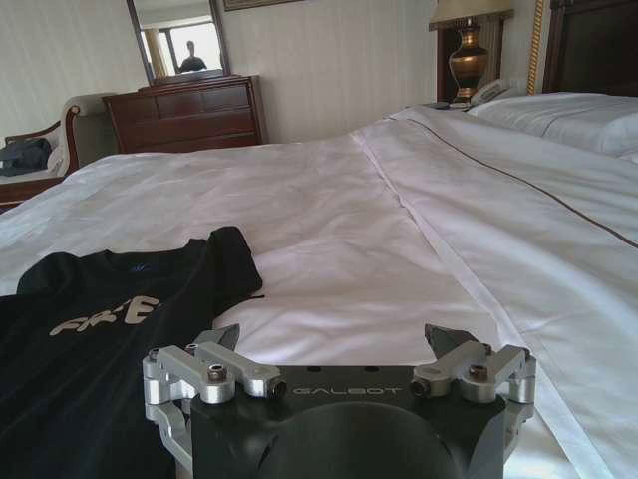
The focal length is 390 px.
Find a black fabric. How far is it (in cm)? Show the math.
Location: (23, 157)
Edges: (22, 141), (27, 171)
Size in pixels = sqrt((27 - 22)^2 + (171 - 141)^2) = 30 px
True size ≈ 24.5 cm
Depth = focal length * true size / size in pixels = 390 * 24.5 / 30 = 318.5 cm
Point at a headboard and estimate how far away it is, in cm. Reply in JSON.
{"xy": [592, 49], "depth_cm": 149.1}
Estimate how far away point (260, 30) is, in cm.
323.5
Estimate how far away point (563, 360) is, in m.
0.310
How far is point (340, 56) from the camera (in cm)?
332.7
